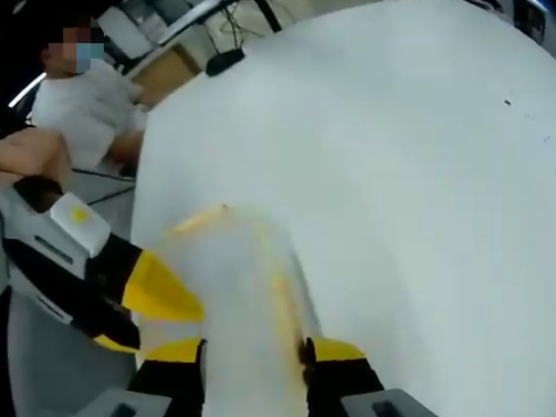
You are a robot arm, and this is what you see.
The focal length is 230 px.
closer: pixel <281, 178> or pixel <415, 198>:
pixel <415, 198>
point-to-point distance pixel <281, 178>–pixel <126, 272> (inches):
7.3
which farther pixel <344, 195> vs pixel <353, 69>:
pixel <353, 69>
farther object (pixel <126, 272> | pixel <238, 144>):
pixel <238, 144>
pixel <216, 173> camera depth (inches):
11.4
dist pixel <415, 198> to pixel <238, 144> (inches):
8.8
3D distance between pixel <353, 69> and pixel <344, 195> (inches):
8.9
